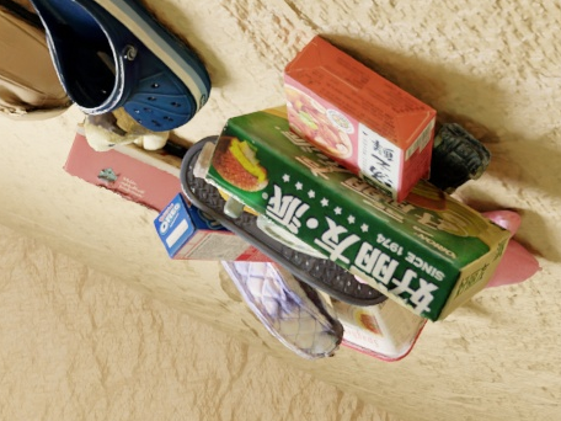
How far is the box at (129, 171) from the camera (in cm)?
137.1
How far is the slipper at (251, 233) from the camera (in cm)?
122.8
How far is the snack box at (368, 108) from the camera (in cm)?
88.6
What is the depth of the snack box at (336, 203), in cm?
95.0
